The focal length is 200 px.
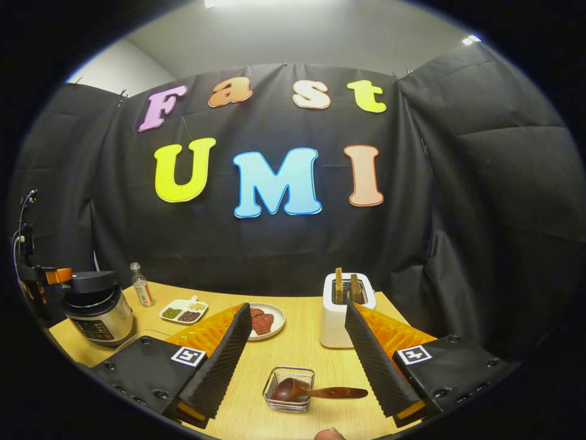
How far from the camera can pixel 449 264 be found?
2.019 ft

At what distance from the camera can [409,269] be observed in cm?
75.1

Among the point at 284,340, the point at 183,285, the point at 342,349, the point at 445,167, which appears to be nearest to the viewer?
the point at 342,349

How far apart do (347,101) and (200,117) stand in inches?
28.92

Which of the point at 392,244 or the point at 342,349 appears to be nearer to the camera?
the point at 342,349

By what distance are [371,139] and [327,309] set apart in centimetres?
80.9

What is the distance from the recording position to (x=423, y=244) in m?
0.748

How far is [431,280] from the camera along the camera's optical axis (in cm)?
66.2

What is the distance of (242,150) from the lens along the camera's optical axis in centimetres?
78.3

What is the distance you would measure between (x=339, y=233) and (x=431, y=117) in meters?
0.785

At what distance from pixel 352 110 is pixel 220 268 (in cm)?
103.1

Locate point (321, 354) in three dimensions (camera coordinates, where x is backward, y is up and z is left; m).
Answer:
(-0.363, -0.363, -0.067)

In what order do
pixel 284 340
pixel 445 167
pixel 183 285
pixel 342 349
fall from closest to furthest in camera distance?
1. pixel 342 349
2. pixel 284 340
3. pixel 445 167
4. pixel 183 285

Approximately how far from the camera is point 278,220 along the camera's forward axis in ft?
2.578

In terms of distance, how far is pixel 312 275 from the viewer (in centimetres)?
79.2

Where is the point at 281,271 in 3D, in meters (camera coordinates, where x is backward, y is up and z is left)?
(-0.792, -0.240, 0.050)

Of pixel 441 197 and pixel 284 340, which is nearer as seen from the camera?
pixel 284 340

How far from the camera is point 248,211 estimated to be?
0.782 meters

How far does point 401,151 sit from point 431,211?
0.344m

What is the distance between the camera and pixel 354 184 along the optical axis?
2.569 feet

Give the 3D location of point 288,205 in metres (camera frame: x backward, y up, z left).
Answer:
(-0.782, 0.068, 0.018)

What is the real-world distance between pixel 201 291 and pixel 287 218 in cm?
52.6
